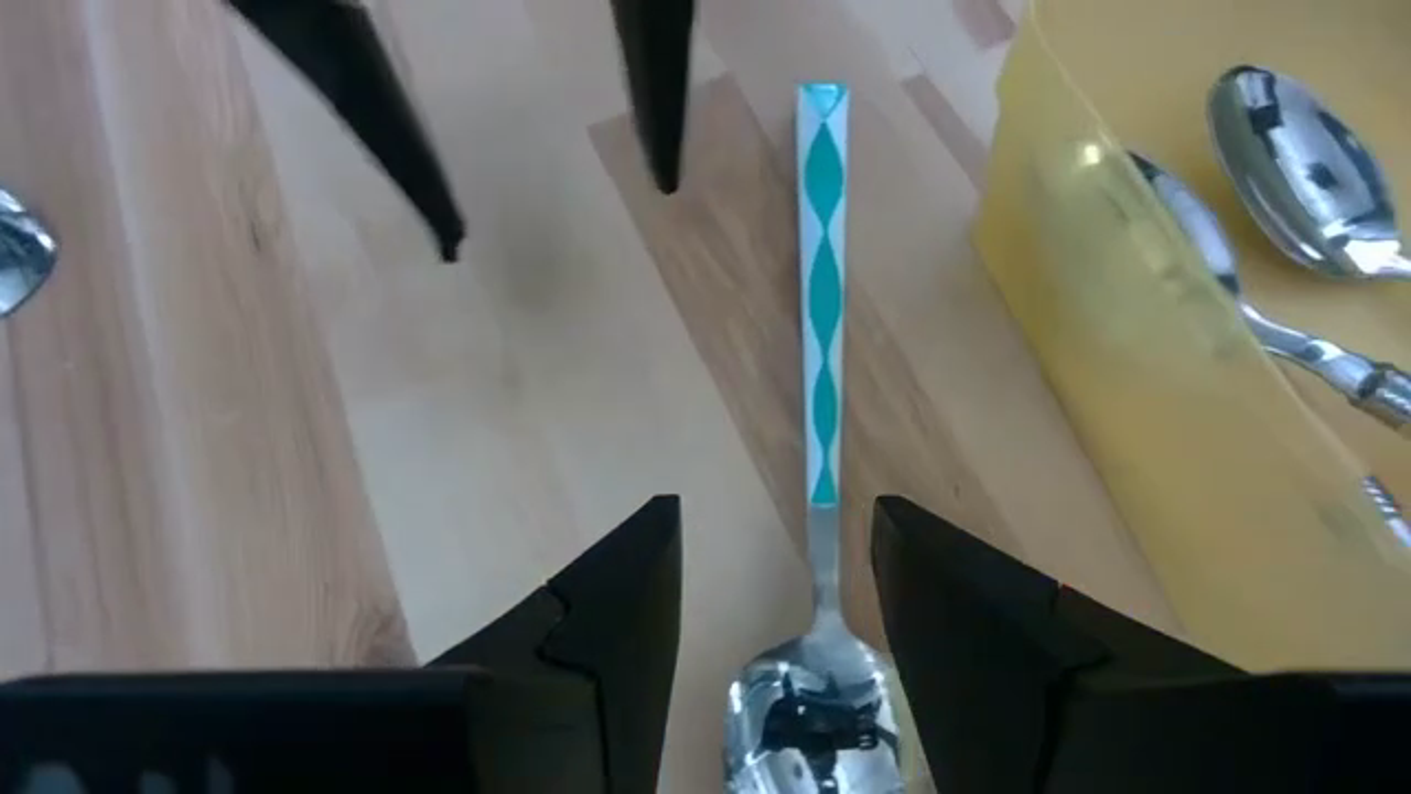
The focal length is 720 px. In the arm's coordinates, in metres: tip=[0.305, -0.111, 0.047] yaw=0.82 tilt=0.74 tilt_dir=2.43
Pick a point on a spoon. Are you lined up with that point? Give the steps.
Spoon: pixel (1301, 166)
Spot straight below the gripper: (767, 582)
Error right in the picture ≈ 0.132 m
Error up in the picture ≈ 0.096 m
Picture right, in the arm's axes = (cos(yaw), sin(yaw)) = (cos(0.82), sin(0.82)) = (0.682, 0.731)
Picture up, in the arm's axes = (-sin(yaw), cos(yaw)) = (-0.731, 0.682)
Move = error right * picture right + error up * picture up = 0.132 * (0.682, 0.731) + 0.096 * (-0.731, 0.682) = (0.020, 0.162) m
New position = tip + move = (0.305, -0.111) + (0.020, 0.162) = (0.325, 0.051) m
Length of the move = sqrt(0.020^2 + 0.162^2) = 0.163 m
Lined up (within 0.02 m)? 0.163 >= 0.02, so no
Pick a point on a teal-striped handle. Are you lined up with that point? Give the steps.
Teal-striped handle: pixel (821, 95)
Spot straight below the gripper: (767, 582)
Error right in the picture ≈ 0.018 m
Error up in the picture ≈ 0.129 m
Picture right, in the arm's axes = (cos(yaw), sin(yaw)) = (cos(0.82), sin(0.82)) = (0.682, 0.731)
Picture up, in the arm's axes = (-sin(yaw), cos(yaw)) = (-0.731, 0.682)
Move = error right * picture right + error up * picture up = 0.018 * (0.682, 0.731) + 0.129 * (-0.731, 0.682) = (-0.082, 0.101) m
New position = tip + move = (0.305, -0.111) + (-0.082, 0.101) = (0.223, -0.010) m
Length of the move = sqrt((-0.082)^2 + 0.101^2) = 0.130 m
Lined up (within 0.02 m)? 0.130 >= 0.02, so no
